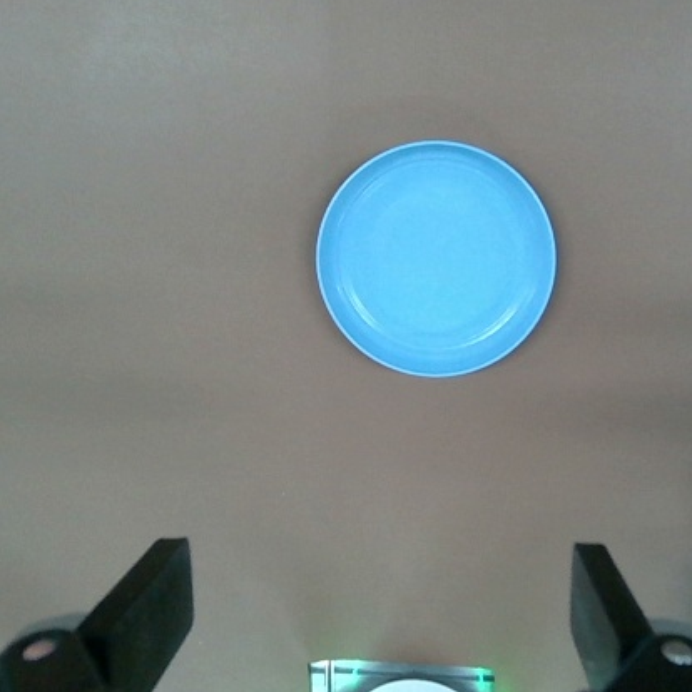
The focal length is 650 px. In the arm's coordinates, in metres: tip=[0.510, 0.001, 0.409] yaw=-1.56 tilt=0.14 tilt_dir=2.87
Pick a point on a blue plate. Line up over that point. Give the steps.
Blue plate: pixel (435, 263)
Spot straight below the gripper: (431, 274)
Error right in the picture ≈ 0.003 m
Error up in the picture ≈ 0.010 m
Picture right, in the arm's axes = (cos(yaw), sin(yaw)) = (cos(-1.56), sin(-1.56)) = (0.011, -1.000)
Picture up, in the arm's axes = (-sin(yaw), cos(yaw)) = (1.000, 0.011)
Move = error right * picture right + error up * picture up = 0.003 * (0.011, -1.000) + 0.010 * (1.000, 0.011) = (0.010, -0.003) m
New position = tip + move = (0.510, 0.001) + (0.010, -0.003) = (0.520, -0.002) m
Length of the move = sqrt(0.010^2 + (-0.003)^2) = 0.010 m
Already lined up (within 0.02 m)? 0.010 < 0.02, so yes
